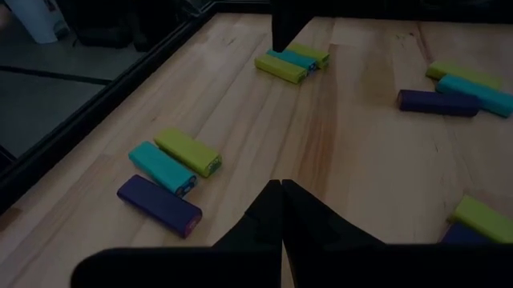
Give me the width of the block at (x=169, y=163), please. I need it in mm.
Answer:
around 26 millimetres
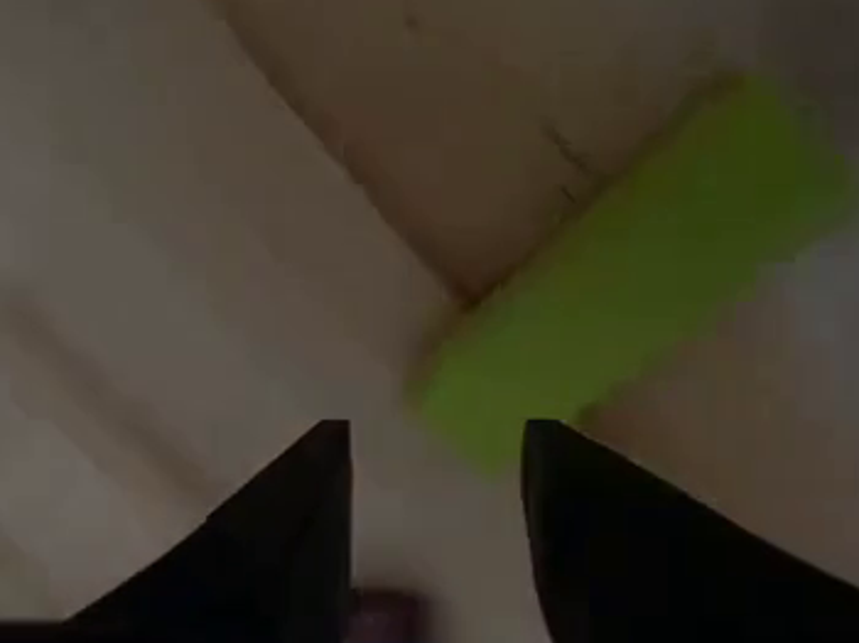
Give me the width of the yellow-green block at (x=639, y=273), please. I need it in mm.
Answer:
around 26 millimetres
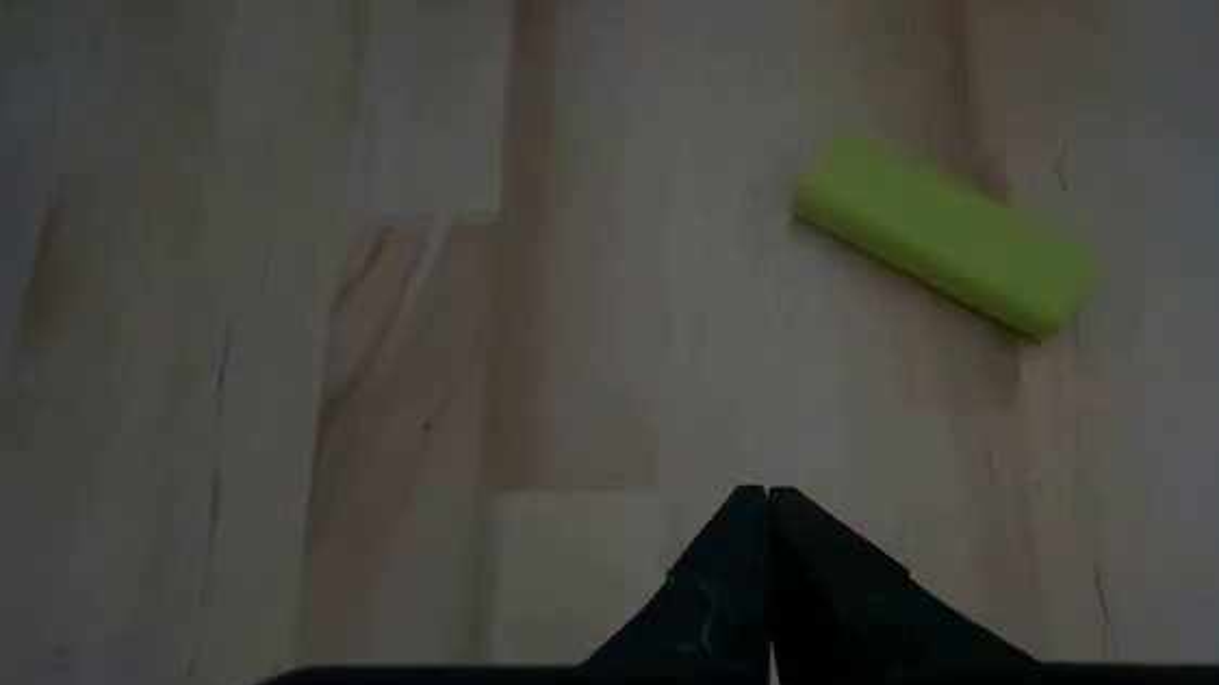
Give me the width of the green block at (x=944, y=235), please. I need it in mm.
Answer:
around 26 millimetres
